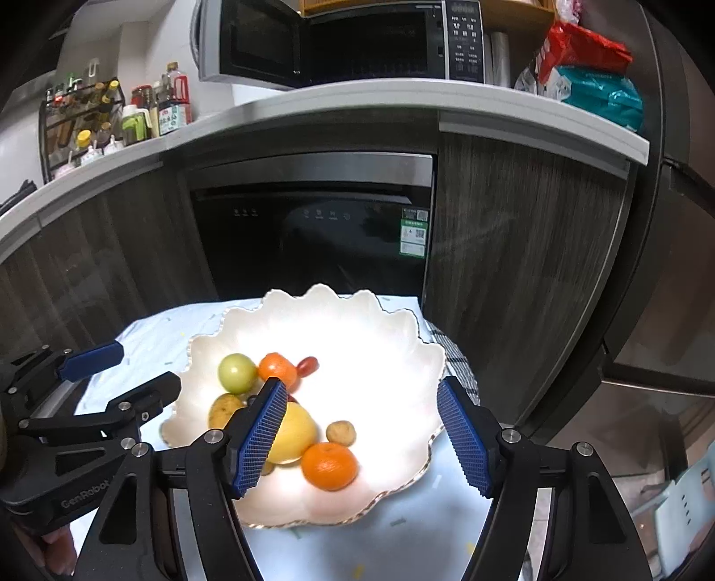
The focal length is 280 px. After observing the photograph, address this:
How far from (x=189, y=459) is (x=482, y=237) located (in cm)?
44.2

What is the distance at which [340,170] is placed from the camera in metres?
0.413

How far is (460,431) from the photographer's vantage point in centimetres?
8.8

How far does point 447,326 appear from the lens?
52.1 centimetres

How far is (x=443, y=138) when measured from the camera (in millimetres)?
329

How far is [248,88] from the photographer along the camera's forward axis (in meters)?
0.553

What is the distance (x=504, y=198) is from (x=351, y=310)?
27.9 centimetres

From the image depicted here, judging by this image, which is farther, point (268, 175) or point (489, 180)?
point (268, 175)

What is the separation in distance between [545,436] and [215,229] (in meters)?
0.923

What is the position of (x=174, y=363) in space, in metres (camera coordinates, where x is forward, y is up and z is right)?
(0.331, -0.080, -0.272)

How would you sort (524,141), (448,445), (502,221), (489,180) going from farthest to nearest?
(502,221)
(489,180)
(524,141)
(448,445)

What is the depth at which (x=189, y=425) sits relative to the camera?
0.713 feet

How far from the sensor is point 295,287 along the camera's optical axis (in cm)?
61.3

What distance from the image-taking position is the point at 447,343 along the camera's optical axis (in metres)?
0.364

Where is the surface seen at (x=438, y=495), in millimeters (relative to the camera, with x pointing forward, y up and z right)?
(198, -167, 69)

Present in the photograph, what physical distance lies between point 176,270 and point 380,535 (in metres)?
0.750

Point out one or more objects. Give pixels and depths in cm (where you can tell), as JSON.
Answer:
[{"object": "dark built-in appliance", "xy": [322, 237], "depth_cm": 50.7}, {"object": "big yellow fruit", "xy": [292, 431], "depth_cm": 20.6}, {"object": "microwave", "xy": [339, 39]}]

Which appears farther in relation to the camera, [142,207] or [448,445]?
[142,207]
